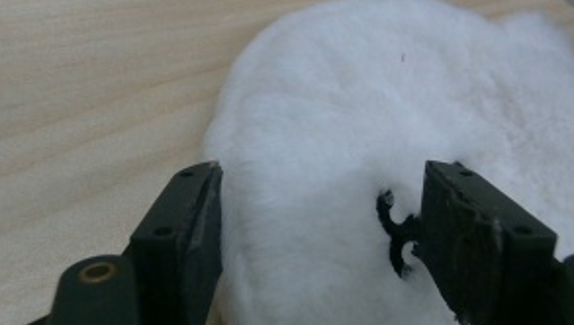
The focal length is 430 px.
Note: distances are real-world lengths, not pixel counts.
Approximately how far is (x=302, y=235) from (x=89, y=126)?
7.0 centimetres

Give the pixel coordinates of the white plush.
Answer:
[420, 171]

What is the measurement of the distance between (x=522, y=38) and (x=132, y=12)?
160 mm

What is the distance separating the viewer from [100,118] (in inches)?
4.86

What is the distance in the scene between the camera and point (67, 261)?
107mm

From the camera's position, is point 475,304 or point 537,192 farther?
point 537,192

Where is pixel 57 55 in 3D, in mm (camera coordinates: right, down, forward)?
(-69, -32, 127)

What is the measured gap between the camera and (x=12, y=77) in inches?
4.75

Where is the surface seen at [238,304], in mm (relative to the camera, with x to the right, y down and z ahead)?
(-10, 30, 90)

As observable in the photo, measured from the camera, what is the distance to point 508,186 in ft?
0.46

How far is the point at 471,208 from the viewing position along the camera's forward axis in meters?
0.08

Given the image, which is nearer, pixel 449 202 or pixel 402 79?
pixel 449 202

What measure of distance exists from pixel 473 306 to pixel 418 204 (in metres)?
0.04

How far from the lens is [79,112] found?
0.12 metres

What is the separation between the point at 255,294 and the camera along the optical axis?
9.1 centimetres

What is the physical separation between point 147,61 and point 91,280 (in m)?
0.09

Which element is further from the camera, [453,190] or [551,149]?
[551,149]

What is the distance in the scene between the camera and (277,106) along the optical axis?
4.60 inches
